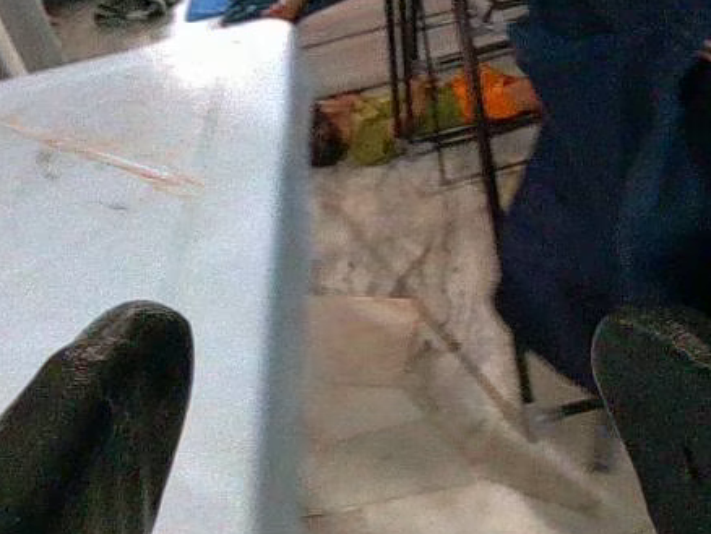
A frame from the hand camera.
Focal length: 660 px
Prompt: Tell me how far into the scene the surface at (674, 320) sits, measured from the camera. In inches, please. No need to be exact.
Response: About 3 in.

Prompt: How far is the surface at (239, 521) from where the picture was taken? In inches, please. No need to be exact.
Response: Close to 6 in.

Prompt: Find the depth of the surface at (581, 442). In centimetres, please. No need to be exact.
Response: It's 90 cm away.

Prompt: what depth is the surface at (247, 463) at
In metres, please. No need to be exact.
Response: The surface at (247, 463) sits about 0.16 m away.

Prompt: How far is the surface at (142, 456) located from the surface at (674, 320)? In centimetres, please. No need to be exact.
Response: That's roughly 7 cm.

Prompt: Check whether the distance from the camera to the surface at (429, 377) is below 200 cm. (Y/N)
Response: Y

